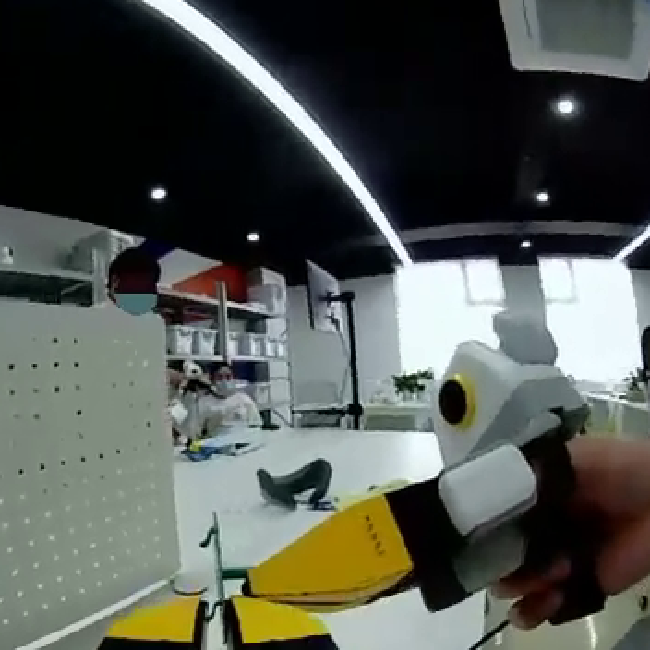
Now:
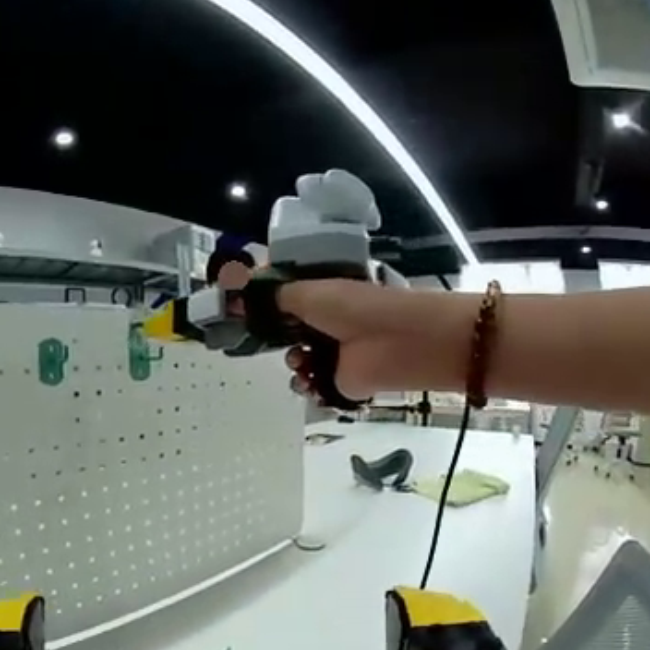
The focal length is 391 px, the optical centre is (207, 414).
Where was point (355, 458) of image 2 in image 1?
[261, 473]
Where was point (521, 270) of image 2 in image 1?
[457, 269]
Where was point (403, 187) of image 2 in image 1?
[333, 185]
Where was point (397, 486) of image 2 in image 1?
[315, 503]
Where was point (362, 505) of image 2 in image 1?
[270, 527]
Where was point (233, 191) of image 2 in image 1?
[154, 194]
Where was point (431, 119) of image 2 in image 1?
[362, 114]
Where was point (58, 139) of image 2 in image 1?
out of view
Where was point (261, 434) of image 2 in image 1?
[101, 453]
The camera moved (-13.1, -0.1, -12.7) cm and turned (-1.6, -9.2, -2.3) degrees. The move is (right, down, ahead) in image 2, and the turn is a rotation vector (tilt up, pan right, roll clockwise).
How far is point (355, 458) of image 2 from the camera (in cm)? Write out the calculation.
Match in image 1: (261, 473)
Lens distortion: too large to triangulate
Estimated depth ≈ 92.8 cm
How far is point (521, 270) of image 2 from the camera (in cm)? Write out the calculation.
Match in image 1: (457, 269)
Lens distortion: too large to triangulate
Estimated depth ≈ 392.6 cm
